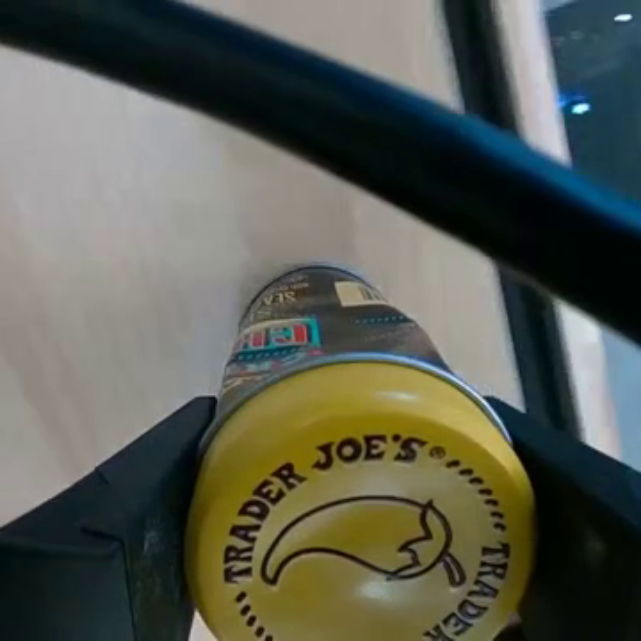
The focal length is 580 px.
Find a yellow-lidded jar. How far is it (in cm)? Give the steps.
Position in the image: (346, 479)
Edges: (202, 453), (515, 453)
Apparent size = 515 - 202 = 313 px
Real size ≈ 4.2 cm
Depth = focal length × real size / apparent size = 580 × 4.2 / 313 = 7.8 cm
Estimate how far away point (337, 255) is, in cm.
18.5
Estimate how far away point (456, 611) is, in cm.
8.2
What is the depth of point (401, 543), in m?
0.08
